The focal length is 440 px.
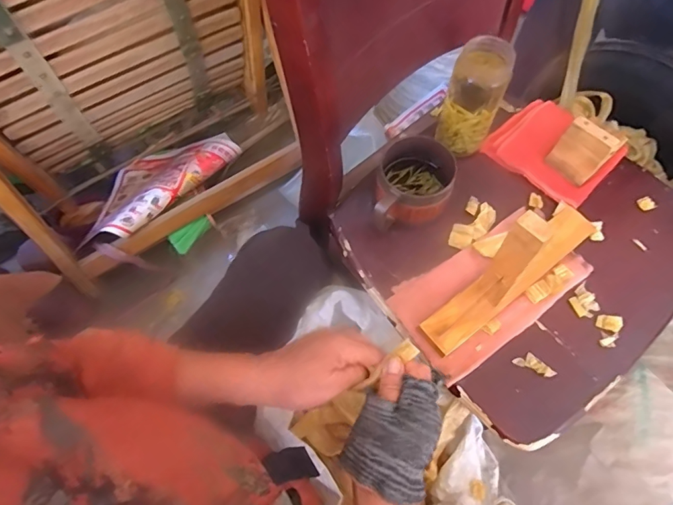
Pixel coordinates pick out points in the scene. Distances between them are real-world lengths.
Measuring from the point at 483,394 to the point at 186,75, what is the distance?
0.70m

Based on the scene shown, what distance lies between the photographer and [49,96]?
65.6cm

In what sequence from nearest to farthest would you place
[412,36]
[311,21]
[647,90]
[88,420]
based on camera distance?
[88,420] → [311,21] → [412,36] → [647,90]

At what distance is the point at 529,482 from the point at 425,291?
0.34 meters

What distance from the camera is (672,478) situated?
1.740ft

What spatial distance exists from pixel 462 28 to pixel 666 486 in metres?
0.62

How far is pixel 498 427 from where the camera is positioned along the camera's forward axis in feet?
1.60

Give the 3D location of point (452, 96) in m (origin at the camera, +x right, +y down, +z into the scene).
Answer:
(0.151, -0.202, 0.574)

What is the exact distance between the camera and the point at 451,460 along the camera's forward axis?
21.37 inches

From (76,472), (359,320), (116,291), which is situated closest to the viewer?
(76,472)

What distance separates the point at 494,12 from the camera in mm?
574

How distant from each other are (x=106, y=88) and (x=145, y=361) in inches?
20.88

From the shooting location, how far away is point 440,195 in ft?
1.74

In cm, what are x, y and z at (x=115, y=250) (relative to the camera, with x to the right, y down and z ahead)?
(-41.6, -0.3, 83.2)

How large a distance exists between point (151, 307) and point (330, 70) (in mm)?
755

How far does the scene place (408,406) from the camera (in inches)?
13.90

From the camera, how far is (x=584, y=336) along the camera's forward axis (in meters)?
0.52

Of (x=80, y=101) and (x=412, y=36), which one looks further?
(x=80, y=101)

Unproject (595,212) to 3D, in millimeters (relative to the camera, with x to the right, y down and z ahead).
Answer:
(347, -54, 593)

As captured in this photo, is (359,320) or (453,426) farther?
(359,320)

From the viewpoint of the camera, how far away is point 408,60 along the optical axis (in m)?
0.55

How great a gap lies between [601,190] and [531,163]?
9.9 cm

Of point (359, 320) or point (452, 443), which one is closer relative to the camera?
point (452, 443)
